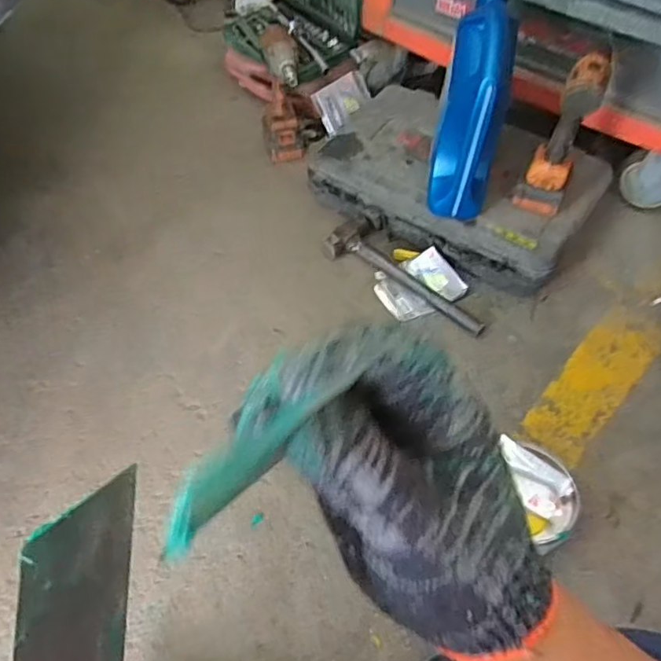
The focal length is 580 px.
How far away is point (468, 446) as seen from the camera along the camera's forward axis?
0.193 meters

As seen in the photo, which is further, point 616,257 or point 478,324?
point 616,257

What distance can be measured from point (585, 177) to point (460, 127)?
32.3 centimetres

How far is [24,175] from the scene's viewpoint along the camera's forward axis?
4.061 feet

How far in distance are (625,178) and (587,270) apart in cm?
19.7

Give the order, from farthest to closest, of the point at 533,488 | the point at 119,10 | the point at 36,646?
the point at 119,10
the point at 533,488
the point at 36,646

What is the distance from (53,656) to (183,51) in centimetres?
159.1

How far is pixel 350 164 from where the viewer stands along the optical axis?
3.691 ft

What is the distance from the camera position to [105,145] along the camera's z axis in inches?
52.47

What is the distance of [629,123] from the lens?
109.3 centimetres

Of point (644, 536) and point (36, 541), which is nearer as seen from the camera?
point (36, 541)

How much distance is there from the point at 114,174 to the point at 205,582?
2.939 ft

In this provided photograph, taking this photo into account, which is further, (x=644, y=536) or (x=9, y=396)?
(x=9, y=396)

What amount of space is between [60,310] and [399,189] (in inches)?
26.13

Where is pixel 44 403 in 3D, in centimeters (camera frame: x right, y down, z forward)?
(-48.7, 12.4, 93.0)

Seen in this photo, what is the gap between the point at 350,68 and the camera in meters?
1.274

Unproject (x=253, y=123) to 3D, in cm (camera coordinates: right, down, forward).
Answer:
(-18.2, -47.4, 135.6)

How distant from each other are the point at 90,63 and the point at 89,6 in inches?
7.57

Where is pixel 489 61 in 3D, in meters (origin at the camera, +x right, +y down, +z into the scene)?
(0.211, -0.363, 0.844)

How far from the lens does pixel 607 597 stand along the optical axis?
79.3cm

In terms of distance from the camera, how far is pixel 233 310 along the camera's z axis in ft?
3.509

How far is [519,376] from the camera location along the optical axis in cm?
101.8

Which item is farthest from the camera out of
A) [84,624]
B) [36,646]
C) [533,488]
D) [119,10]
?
[119,10]
